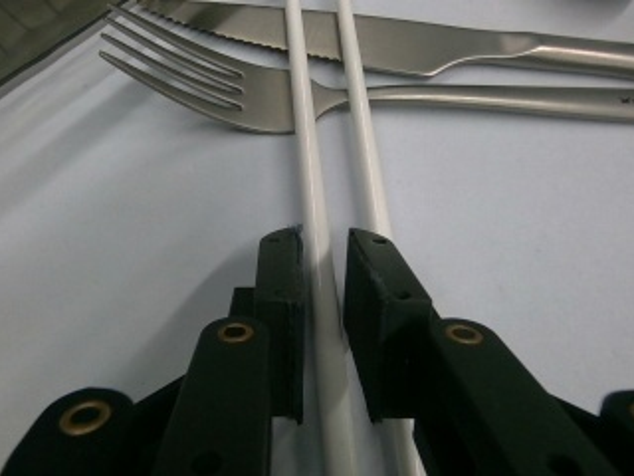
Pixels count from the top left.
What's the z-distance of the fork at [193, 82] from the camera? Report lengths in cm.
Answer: Close to 12.6 centimeters.
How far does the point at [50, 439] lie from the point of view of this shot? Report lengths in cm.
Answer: It's about 4.7 centimeters away.
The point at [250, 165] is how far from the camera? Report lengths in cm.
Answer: I'd say 12.2 centimeters.
